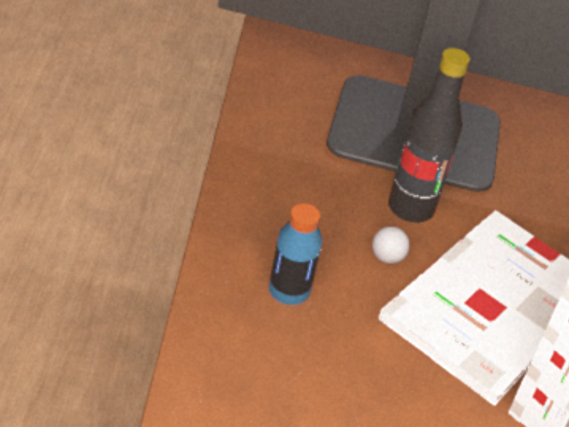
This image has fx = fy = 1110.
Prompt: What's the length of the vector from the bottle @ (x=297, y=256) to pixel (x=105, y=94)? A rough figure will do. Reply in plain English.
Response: A string stretched from the bottle @ (x=297, y=256) to pixel (x=105, y=94) would measure 140 cm.

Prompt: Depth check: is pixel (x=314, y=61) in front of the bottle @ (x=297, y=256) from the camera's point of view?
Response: Nope

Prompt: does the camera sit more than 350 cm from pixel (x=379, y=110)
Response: Nope

